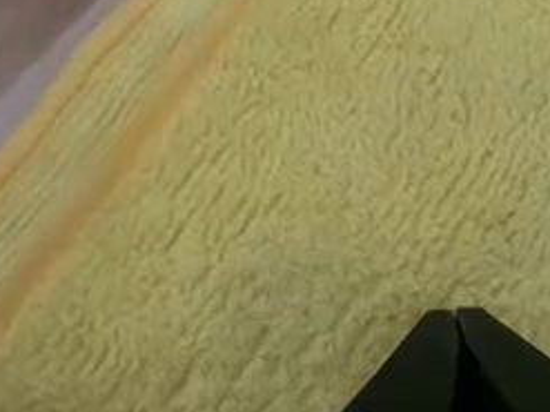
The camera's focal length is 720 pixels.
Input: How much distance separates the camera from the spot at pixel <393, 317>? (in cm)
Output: 11.1
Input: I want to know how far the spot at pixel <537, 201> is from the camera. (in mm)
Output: 113
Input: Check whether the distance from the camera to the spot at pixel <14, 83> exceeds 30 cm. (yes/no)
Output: no
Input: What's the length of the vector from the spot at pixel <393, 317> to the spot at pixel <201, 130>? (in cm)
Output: 4.5
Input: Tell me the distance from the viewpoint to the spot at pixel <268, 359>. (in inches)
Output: 4.4
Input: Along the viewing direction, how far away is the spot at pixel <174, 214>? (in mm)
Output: 121
